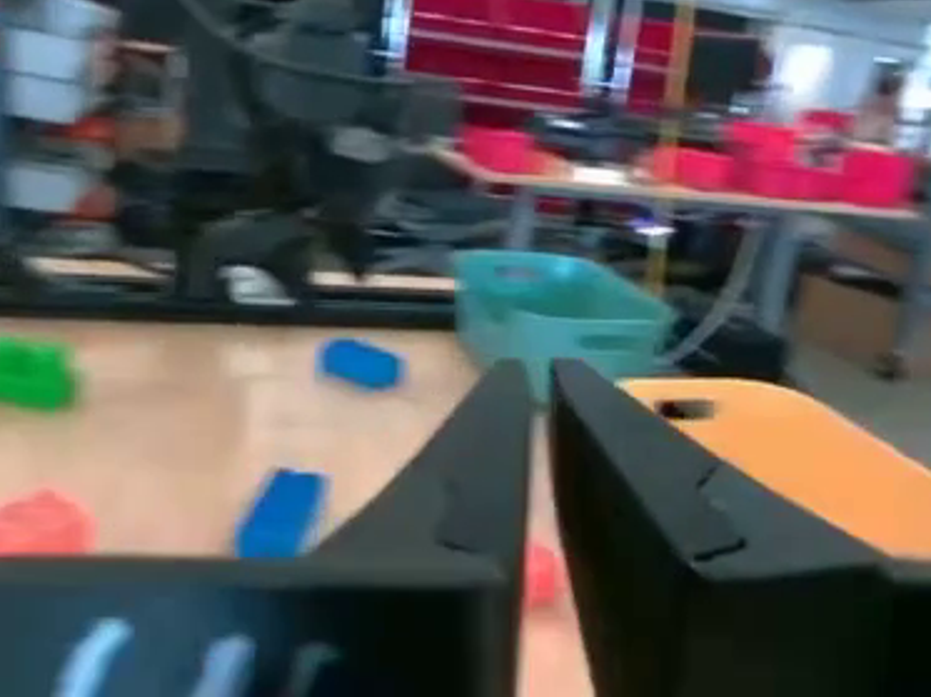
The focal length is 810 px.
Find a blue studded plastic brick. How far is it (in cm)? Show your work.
Location: (358, 360)
Endpoints: (320, 350), (401, 377)
Size in pixels = √((401 − 320)² + (377 − 350)²) = 85 px
Actual size ≈ 6.9 cm
Depth = focal length × actual size / size in pixels = 810 × 6.9 / 85 = 65.8 cm
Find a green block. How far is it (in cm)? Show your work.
Location: (23, 375)
Endpoints: (22, 405), (30, 340)
Size in pixels = √((30 − 22)² + (405 − 340)²) = 65 px
Actual size ≈ 4.1 cm
Depth = focal length × actual size / size in pixels = 810 × 4.1 / 65 = 51.1 cm
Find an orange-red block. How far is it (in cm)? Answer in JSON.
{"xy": [41, 523], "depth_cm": 37.7}
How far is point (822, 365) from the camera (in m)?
3.345
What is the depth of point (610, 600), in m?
0.077
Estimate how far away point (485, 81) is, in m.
4.188
